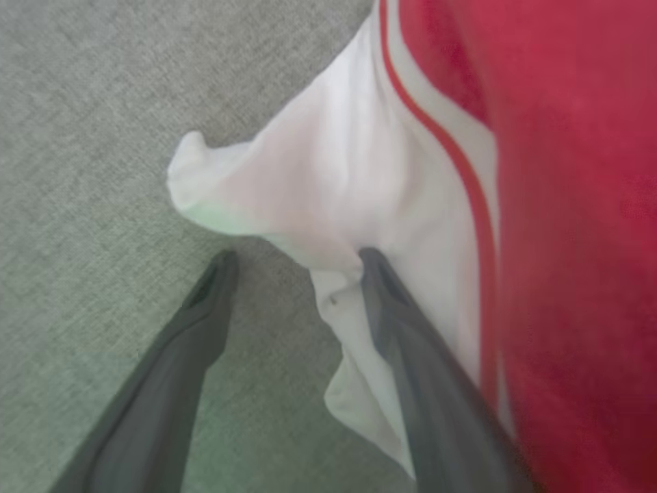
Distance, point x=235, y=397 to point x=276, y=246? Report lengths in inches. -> 2in.
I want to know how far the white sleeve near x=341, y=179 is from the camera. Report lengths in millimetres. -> 97mm.
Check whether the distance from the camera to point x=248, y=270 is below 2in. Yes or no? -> No.
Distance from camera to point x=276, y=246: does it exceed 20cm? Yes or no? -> No.
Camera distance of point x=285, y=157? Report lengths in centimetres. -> 9cm.
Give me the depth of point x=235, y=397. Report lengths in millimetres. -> 96mm.
